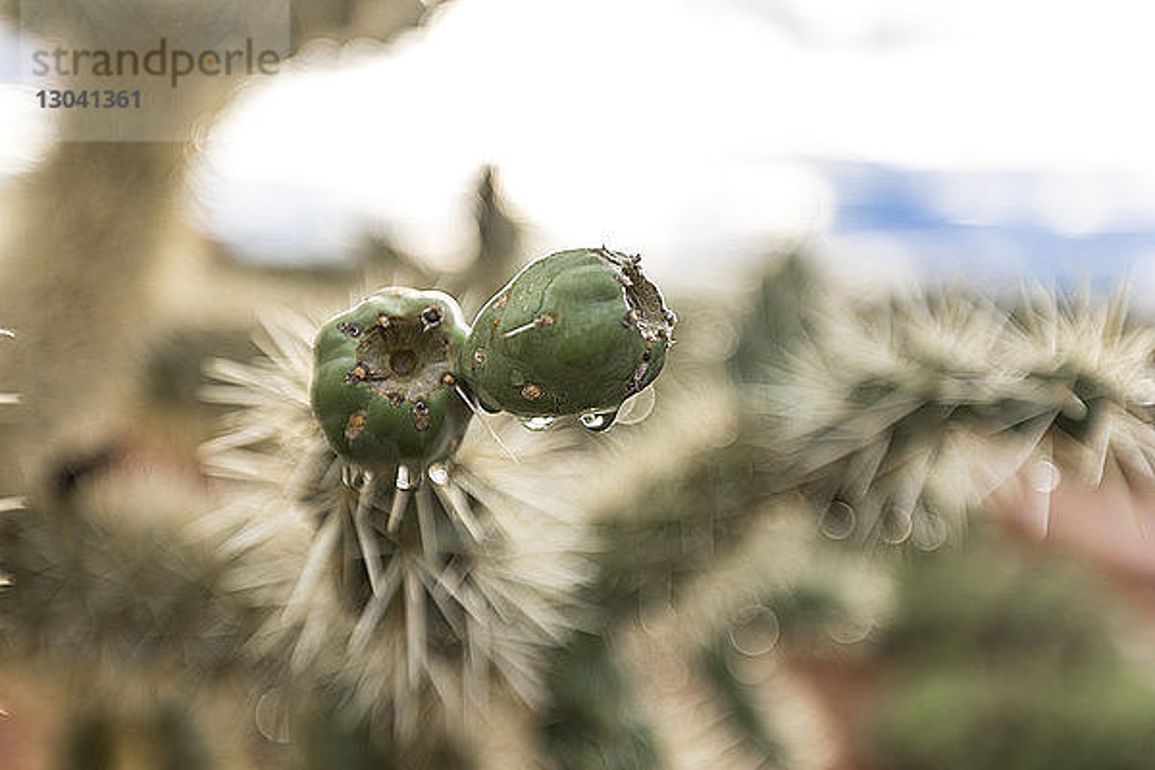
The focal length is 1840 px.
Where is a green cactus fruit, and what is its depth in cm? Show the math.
Location: (568, 337)
Endpoints: (466, 380), (661, 301)
Size in the image = sqrt((661 - 466)**2 + (380 - 301)**2) = 210 px
Physical size ~ 3.1 cm
Depth = focal length * physical size / size in the image = 1840 * 3.1 / 210 = 27.2 cm
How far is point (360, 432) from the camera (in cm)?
29.2
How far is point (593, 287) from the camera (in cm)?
27.1
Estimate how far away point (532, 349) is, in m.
0.270
